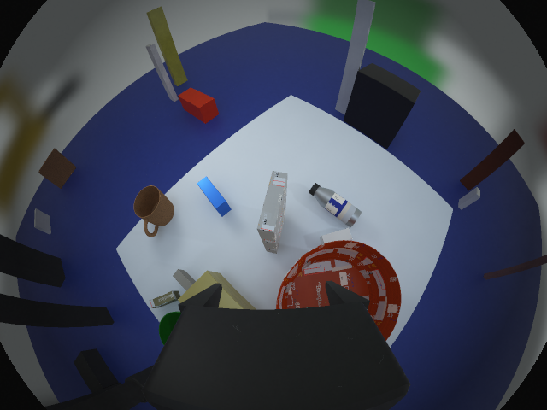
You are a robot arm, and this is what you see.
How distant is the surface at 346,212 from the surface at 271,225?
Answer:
roughly 22.5 centimetres
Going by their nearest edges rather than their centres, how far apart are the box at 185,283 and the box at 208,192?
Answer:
roughly 16.2 centimetres
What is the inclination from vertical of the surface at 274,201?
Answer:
roughly 90°
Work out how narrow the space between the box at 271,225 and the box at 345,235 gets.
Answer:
roughly 8.9 centimetres
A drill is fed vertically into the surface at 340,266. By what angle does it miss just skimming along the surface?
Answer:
roughly 90°
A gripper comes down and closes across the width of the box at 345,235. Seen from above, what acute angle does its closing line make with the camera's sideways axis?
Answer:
roughly 81°
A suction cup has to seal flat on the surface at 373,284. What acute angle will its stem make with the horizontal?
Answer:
roughly 22°
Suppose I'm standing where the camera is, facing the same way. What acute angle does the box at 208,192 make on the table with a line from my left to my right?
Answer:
roughly 49°
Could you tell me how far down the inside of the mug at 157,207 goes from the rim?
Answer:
roughly 7.5 centimetres
